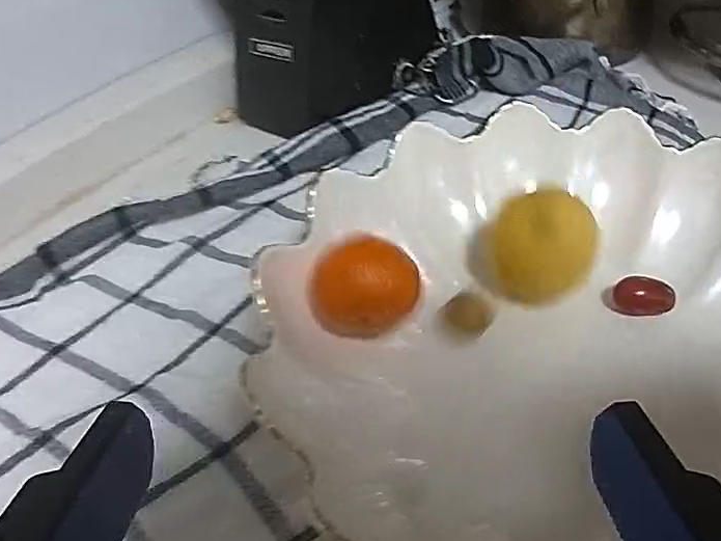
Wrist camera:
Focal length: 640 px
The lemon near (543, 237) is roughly 6.0 cm across.
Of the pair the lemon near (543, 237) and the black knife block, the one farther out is the black knife block.
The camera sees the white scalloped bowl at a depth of 25.8 cm.
